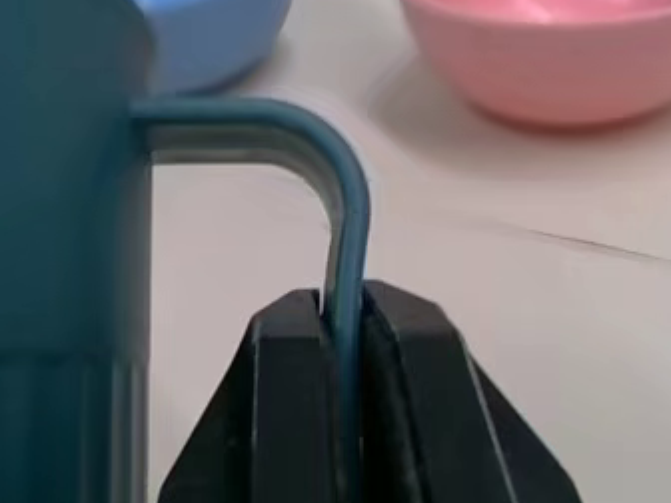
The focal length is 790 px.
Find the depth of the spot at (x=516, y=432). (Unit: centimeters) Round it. 7
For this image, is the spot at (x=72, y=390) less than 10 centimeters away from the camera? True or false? true
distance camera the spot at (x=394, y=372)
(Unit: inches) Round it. 3
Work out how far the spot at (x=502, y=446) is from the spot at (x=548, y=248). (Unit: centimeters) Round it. 20
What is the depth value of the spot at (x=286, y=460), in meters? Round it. 0.06
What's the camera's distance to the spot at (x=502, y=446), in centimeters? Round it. 7
